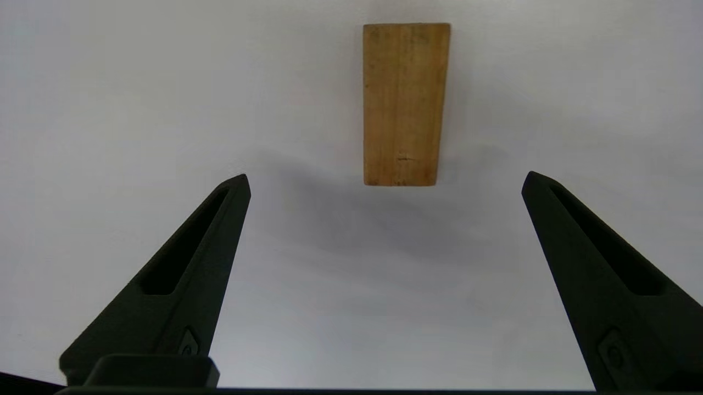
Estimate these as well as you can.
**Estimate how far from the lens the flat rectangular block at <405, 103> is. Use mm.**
126 millimetres

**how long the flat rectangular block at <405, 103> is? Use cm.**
5.7 centimetres

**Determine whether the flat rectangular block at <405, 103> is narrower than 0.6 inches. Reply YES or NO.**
NO

